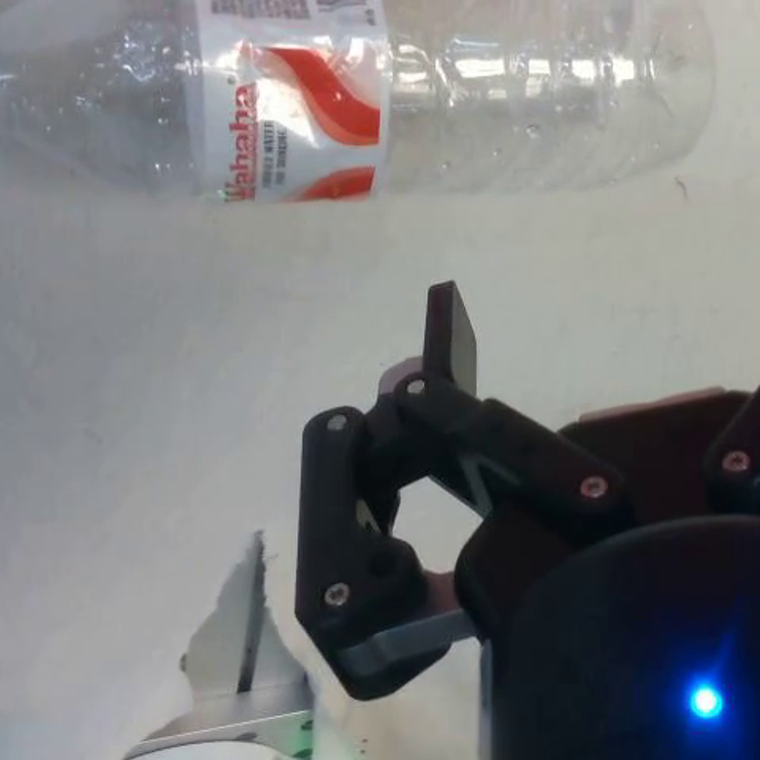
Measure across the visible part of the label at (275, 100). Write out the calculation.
True size: about 5.1 cm
Edge pixels: (187, 100), (388, 100)
Size in pixels = 388 - 187 = 201 px
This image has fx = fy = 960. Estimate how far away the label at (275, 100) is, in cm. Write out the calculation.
Distance from the camera = focal length * true size / size in pixels = 960 * 5.1 / 201 = 24.4 cm
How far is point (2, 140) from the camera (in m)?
0.30
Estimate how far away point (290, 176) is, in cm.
26.6
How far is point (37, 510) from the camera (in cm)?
41.6
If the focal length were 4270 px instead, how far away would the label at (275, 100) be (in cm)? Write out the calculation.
Distance from the camera = focal length * true size / size in pixels = 4270 * 5.1 / 201 = 108.3 cm
